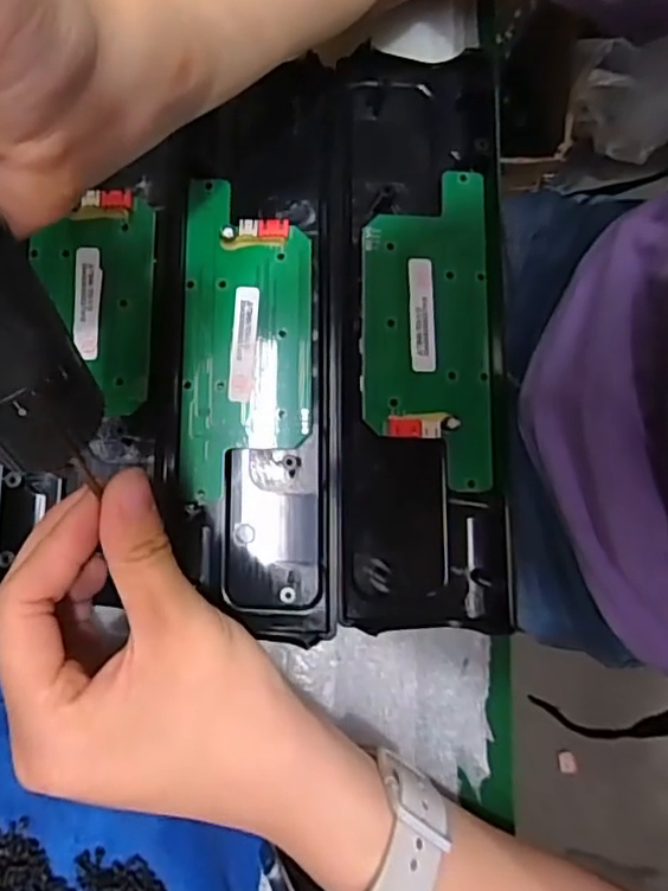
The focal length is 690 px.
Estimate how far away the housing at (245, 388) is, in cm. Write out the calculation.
Endpoints: (257, 84), (257, 634)
Real size: about 23.6 cm
Apparent size = 634 - 84 = 550 px
Distance = focal length * real size / apparent size = 690 * 23.6 / 550 = 29.6 cm
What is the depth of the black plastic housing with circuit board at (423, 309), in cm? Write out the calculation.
Endpoints: (419, 63), (427, 629)
Real size: about 24.4 cm
Apparent size = sqrt((427 - 419)^2 + (629 - 63)^2) = 566 px
Distance = focal length * real size / apparent size = 690 * 24.4 / 566 = 29.7 cm
